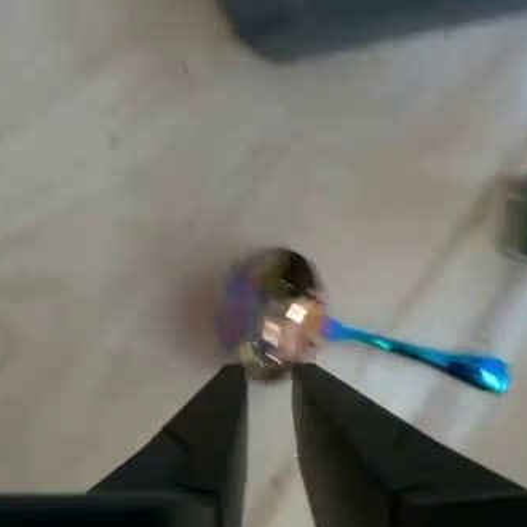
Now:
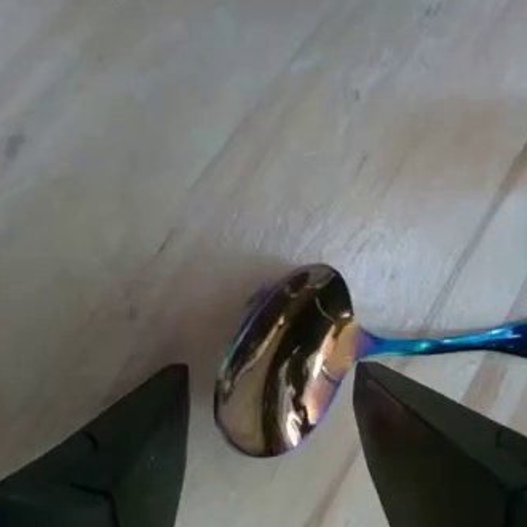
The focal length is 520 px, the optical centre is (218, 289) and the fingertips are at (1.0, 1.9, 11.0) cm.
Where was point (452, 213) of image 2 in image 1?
[405, 248]
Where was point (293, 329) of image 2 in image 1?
[267, 287]
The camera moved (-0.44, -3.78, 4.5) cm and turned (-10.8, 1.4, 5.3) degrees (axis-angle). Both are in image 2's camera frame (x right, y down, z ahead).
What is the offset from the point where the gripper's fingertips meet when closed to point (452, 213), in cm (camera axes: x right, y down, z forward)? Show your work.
In image 1: (405, 248)
Lens distortion: small
Corrected for the turn = (405, 248) rotated by (10.8, -1.4, -5.3) degrees = (388, 130)
Parallax in y = 130 - 213 = -83 px
Pixels from centre = 130 - 289 = -159 px
Depth = (focal length · move down - pixels from centre · move ahead) / parallax = (520 · (-3.78) - (-159) · 4.5) / (-83) = (-1965.6 - (-715.5)) / (-83) = -1250.1 / (-83) = 15.1 cm
Right of the camera = (x - centre x) · depth / focal length = (452 - 218) · 15.1 / 520 = 6.8 cm
Down from the camera = (y - centre y) · depth / focal length = (213 - 289) · 15.1 / 520 = -2.2 cm
From the fingertips = (right, down, depth) - fingertips = (6.8, -2.2, 15.1) - (1.0, 1.9, 11.0) = (5.8, -4.1, 4.1) cm
If I closed now, would that point be between the fingertips? no
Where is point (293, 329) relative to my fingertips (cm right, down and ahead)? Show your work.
In image 1: (267, 287)
Lens distortion: small
Corrected for the turn = (267, 287) rotated by (10.8, -1.4, -5.3) degrees = (250, 184)
Parallax in y = 184 - 329 = -145 px
Pixels from centre = 184 - 289 = -105 px
Depth = (focal length · move down - pixels from centre · move ahead) / parallax = (520 · (-3.78) - (-105) · 4.5) / (-145) = (-1965.6 - (-472.5)) / (-145) = -1493.1 / (-145) = 10.3 cm
Right of the camera = (x - centre x) · depth / focal length = (293 - 218) · 10.3 / 520 = 1.5 cm
Down from the camera = (y - centre y) · depth / focal length = (329 - 289) · 10.3 / 520 = 0.8 cm
From the fingertips = (right, down, depth) - fingertips = (1.5, 0.8, 10.3) - (1.0, 1.9, 11.0) = (0.5, -1.1, -0.7) cm
If I closed now, would that point be between the fingertips? maybe
